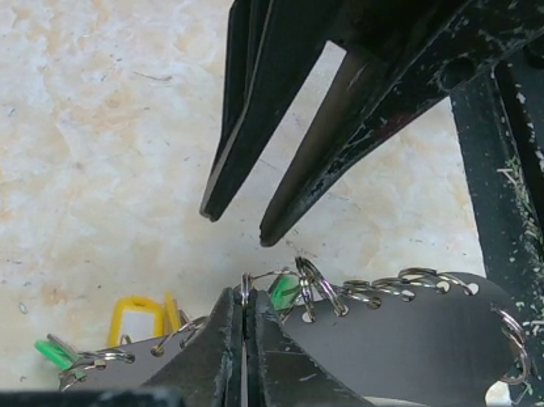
What distance separates pixel column 231, row 267 from the camera in inches? Answer: Estimated at 9.9 inches.
Find the depth of pixel column 165, row 70. Report lengths in inches. Answer: 13.5 inches, roughly.
Pixel column 129, row 393 and pixel column 536, row 342: how much farther off is the second one in inches? Answer: Just about 8.4 inches.
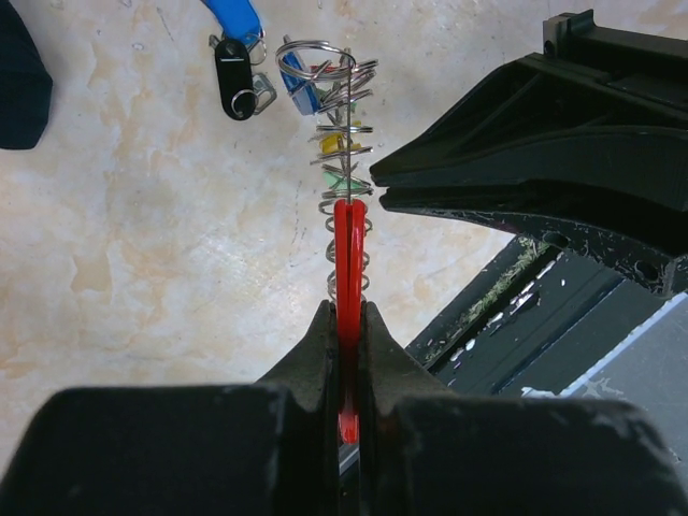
What distance separates pixel column 262, row 348 from the camera in inches? Answer: Estimated at 14.1 inches.
Find the depth of pixel column 406, row 368. Report lengths in inches. Answer: 3.5 inches, roughly.
Pixel column 345, row 227 and pixel column 522, row 378: how much farther off is the second one in inches? Answer: Just about 11.6 inches.
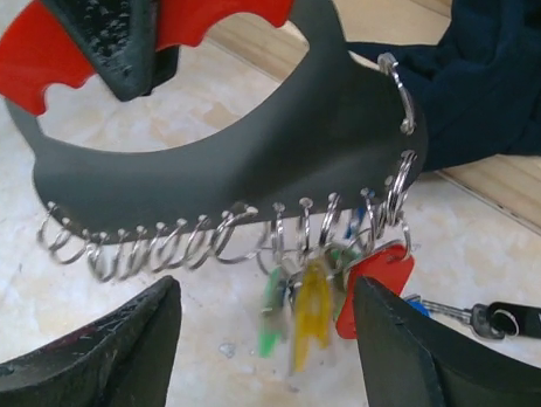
What distance separates pixel column 452, row 108 from the camera in inches? Answer: Estimated at 11.8 inches.
Find the depth of pixel column 446, row 367. Report lengths in inches. Answer: 2.8 inches, roughly.
